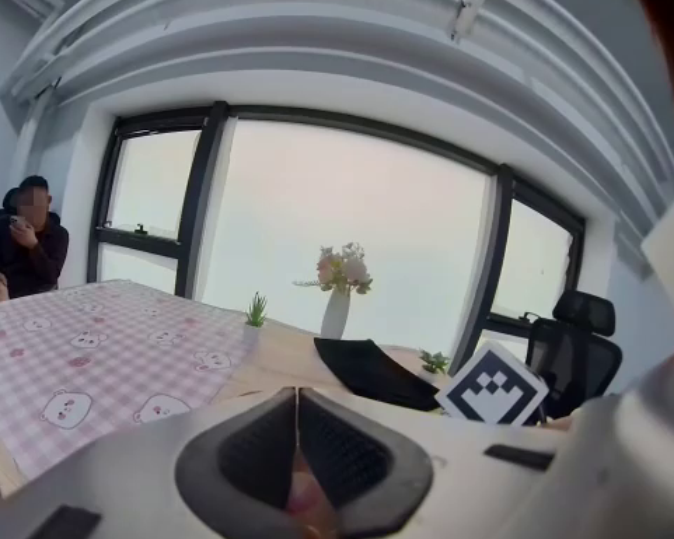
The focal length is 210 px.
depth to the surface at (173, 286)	41 inches
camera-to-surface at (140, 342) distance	14 inches
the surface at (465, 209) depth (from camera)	46 inches
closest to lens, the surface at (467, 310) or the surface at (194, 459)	the surface at (194, 459)
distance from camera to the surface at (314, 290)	45 inches
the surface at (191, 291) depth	41 inches
